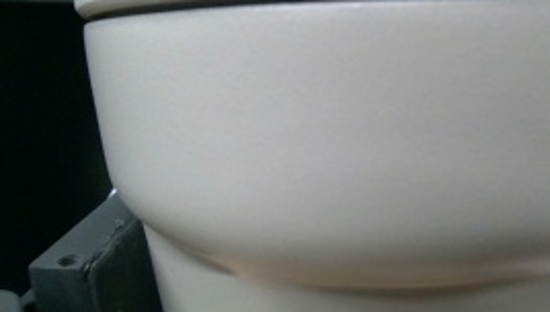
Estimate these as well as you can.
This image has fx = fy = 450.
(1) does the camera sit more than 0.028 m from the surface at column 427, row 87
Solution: yes
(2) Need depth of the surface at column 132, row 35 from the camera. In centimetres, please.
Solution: Somewhere near 5.2 cm.
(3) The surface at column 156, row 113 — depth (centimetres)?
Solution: 5.3 cm from the camera.
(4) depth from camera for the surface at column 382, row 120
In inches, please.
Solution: Its depth is about 1.7 in.
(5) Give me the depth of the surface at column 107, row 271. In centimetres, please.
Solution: The depth is 7.3 cm.
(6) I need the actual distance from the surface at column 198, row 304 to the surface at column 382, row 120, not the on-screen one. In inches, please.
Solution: 1.5 in or so.
